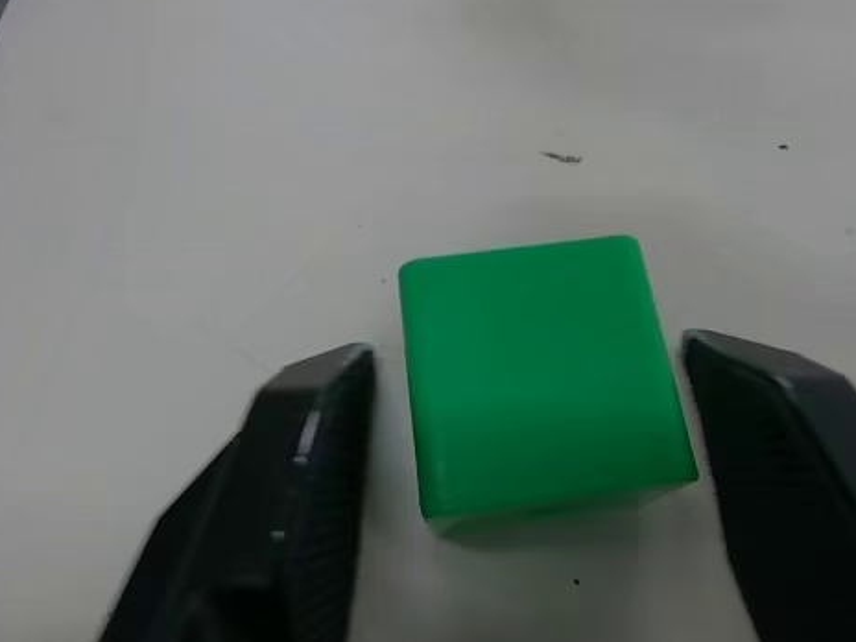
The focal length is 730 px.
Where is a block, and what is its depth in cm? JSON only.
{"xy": [537, 373], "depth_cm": 8.3}
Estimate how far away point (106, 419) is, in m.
0.102
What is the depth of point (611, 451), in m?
0.079
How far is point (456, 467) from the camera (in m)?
0.079
